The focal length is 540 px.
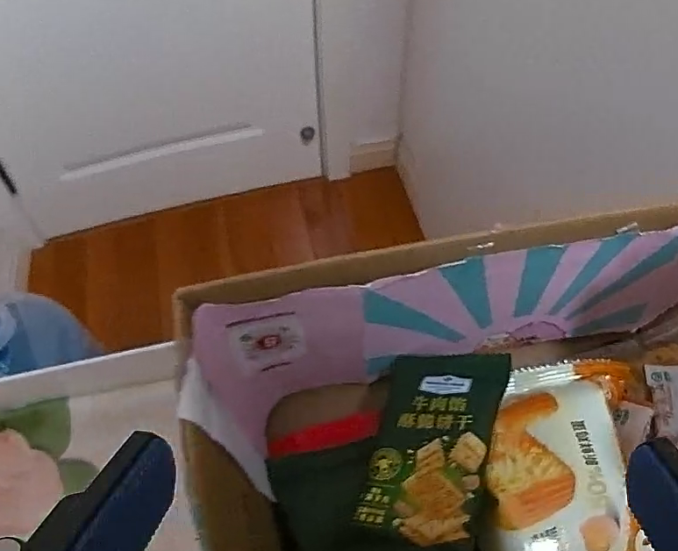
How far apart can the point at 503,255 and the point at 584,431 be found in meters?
0.081

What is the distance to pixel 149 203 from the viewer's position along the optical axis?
50.67 inches

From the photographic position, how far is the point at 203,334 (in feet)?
0.621

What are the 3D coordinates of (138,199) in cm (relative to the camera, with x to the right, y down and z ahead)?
(-49.9, -18.7, 126.7)

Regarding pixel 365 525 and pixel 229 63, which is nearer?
pixel 365 525

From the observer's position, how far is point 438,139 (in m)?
1.000

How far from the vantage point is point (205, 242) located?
1.243 meters

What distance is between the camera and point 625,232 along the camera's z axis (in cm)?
20.8

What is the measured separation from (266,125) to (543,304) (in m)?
1.050

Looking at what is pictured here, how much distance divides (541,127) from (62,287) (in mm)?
1103

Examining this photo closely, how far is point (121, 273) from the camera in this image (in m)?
1.203

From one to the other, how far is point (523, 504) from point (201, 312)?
14.1 cm

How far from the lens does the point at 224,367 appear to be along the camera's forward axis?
0.672 feet

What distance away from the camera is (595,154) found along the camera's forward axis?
0.522 m

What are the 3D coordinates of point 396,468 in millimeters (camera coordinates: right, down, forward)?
(22, 76, 203)

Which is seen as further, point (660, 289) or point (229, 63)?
point (229, 63)

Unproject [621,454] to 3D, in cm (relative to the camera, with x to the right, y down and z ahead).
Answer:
(11.6, 7.5, 19.4)

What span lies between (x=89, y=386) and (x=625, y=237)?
275 mm

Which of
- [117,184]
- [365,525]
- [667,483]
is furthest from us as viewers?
[117,184]

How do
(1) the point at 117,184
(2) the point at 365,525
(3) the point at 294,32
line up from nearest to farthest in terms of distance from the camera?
(2) the point at 365,525 → (3) the point at 294,32 → (1) the point at 117,184

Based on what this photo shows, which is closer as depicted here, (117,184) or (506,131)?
(506,131)

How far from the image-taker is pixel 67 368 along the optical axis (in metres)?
0.250

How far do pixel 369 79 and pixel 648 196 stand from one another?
822 mm
